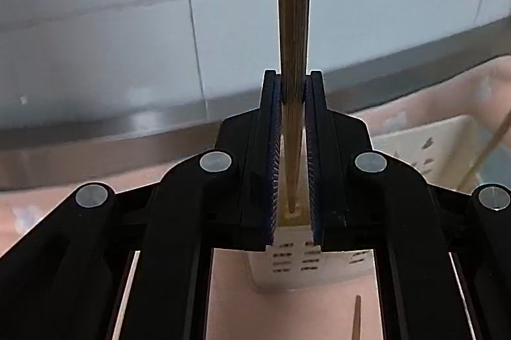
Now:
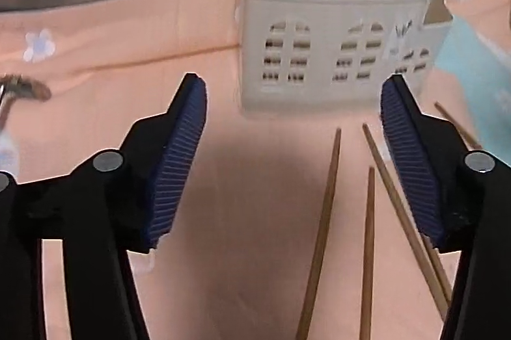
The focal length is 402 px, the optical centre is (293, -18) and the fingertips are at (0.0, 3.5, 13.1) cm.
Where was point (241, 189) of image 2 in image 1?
out of view
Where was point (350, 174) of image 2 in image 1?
out of view
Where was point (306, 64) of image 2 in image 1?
[319, 259]
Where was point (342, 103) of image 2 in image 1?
[359, 273]
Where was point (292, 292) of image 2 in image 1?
out of view
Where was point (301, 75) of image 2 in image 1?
[315, 266]
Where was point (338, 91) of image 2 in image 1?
[354, 269]
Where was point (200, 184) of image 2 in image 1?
out of view
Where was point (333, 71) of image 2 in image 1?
[348, 259]
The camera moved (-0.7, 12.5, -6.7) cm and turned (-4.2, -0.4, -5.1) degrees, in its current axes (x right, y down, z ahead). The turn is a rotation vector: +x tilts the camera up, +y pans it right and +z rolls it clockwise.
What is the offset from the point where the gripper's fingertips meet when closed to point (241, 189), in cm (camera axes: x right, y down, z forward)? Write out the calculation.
In image 1: out of view, so can't triangulate
Depth by eye ≈ 29.7 cm
Right of the camera ≈ -4.3 cm
Down from the camera ≈ 17.1 cm
Offset = (right, down, depth) - fingertips = (-4.3, 17.1, 29.7) - (0.0, 3.5, 13.1) = (-4.3, 13.6, 16.6) cm
Between the fingers? no
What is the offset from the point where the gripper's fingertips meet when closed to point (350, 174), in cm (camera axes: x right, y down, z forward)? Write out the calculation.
In image 1: out of view, so can't triangulate
Depth by eye ≈ 32.1 cm
Right of the camera ≈ 5.0 cm
Down from the camera ≈ 16.9 cm
Offset = (right, down, depth) - fingertips = (5.0, 16.9, 32.1) - (0.0, 3.5, 13.1) = (5.0, 13.4, 19.0) cm
Between the fingers? no
